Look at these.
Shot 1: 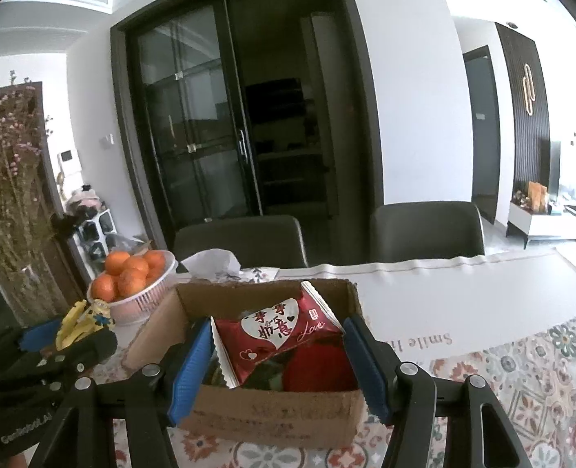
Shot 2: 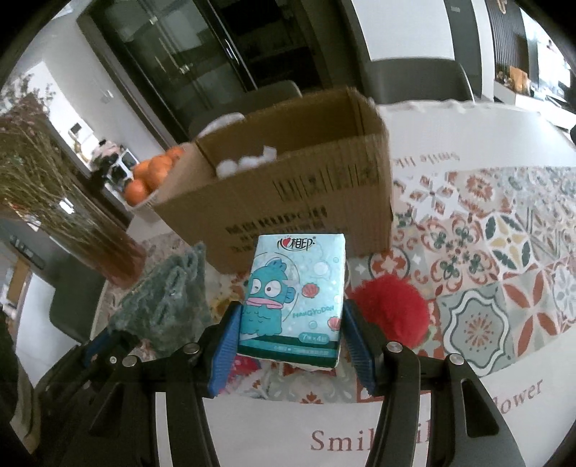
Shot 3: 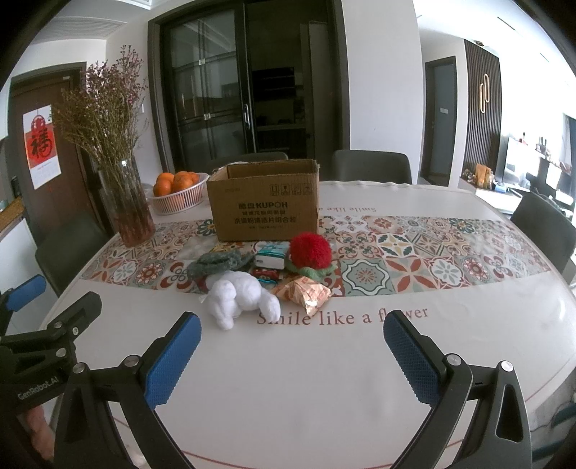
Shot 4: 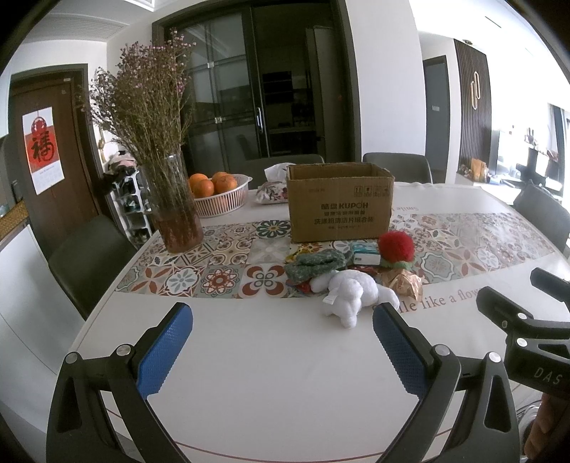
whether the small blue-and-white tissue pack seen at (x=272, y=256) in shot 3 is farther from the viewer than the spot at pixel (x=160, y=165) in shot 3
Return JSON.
{"answer": false}
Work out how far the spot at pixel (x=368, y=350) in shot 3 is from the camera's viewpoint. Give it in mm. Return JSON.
{"answer_mm": 268}
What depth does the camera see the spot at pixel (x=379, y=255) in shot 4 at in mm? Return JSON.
{"answer_mm": 377}
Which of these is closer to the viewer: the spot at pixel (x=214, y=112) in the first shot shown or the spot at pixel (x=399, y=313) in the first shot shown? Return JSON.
{"answer": "spot at pixel (x=399, y=313) in the first shot shown"}
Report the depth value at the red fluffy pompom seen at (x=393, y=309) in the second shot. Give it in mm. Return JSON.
{"answer_mm": 153}
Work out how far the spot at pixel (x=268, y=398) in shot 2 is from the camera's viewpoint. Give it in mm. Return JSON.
{"answer_mm": 200}
